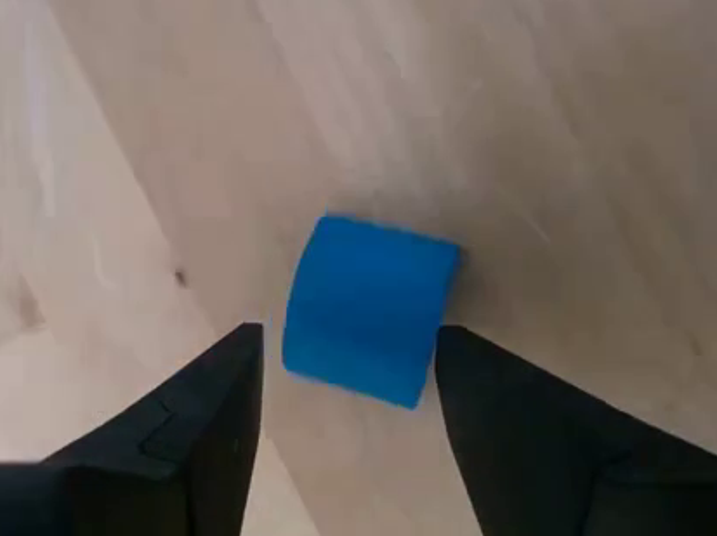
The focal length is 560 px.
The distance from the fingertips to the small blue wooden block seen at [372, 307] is 1.0 centimetres.
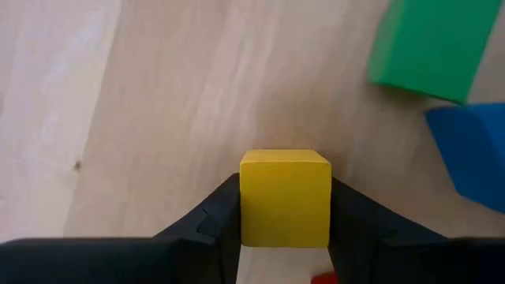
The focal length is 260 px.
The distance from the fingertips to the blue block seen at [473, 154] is 7.0 centimetres.
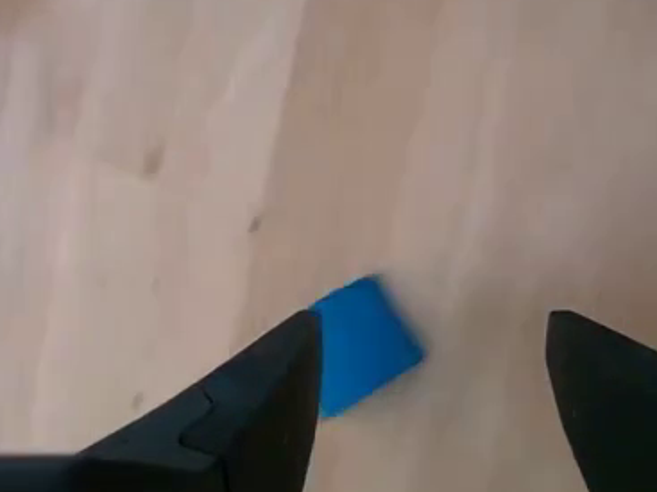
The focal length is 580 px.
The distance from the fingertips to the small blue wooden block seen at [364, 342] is 5.4 centimetres.
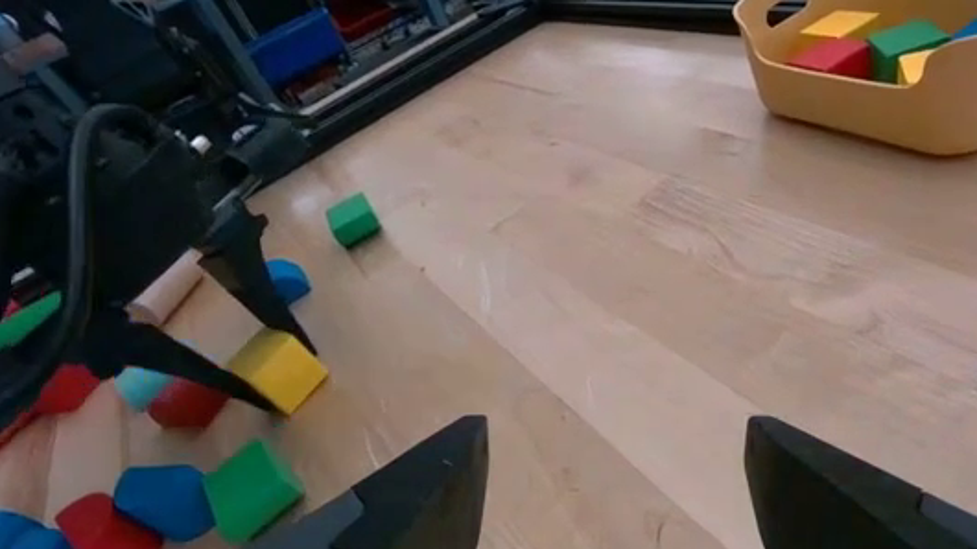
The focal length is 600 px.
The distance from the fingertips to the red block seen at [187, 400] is 29.4 centimetres.
